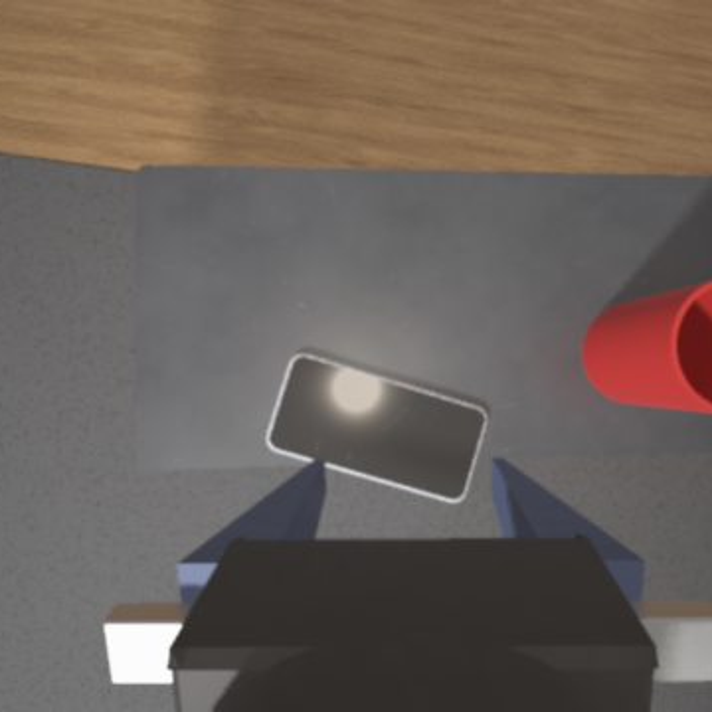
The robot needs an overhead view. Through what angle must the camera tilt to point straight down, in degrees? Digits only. 2
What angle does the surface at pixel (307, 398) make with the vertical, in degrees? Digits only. 90
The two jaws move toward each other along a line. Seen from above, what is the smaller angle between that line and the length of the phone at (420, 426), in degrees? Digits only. 18
